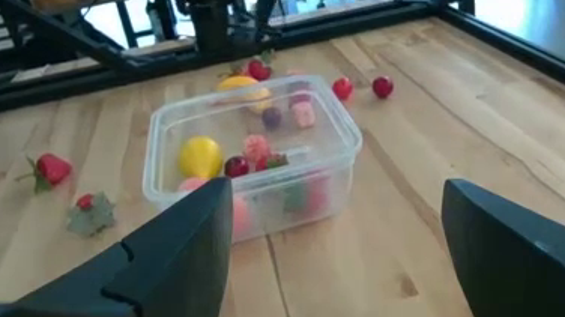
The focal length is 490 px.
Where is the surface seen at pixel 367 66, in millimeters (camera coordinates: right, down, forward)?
(117, -126, 660)

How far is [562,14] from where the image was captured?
2729 millimetres

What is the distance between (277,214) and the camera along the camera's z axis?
0.378 m

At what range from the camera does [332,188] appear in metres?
0.377

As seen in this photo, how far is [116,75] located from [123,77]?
1.1 cm

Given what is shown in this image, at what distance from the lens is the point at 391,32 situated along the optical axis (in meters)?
0.769

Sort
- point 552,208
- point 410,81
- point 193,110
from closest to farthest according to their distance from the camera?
point 552,208
point 193,110
point 410,81

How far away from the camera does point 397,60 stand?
2.180ft

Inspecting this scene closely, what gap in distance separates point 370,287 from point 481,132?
0.223 meters

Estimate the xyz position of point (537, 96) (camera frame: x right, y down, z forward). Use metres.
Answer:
(0.277, -0.067, 0.512)

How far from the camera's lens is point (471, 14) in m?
0.782

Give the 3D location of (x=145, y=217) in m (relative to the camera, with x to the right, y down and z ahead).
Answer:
(-0.122, 0.051, 0.448)

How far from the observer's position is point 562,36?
96.33 inches

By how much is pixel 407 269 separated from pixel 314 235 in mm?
79

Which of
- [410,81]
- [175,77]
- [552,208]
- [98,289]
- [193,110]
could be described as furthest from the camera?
[175,77]

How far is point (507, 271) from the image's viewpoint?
81 millimetres

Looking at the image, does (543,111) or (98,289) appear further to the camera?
(543,111)

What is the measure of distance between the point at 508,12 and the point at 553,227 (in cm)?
326.3

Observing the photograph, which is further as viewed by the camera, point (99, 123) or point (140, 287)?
point (99, 123)

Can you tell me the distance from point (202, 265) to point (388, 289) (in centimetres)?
26.9

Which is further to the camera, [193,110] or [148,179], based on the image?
[193,110]

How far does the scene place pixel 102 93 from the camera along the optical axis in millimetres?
743

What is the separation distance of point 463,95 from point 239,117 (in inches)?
10.08
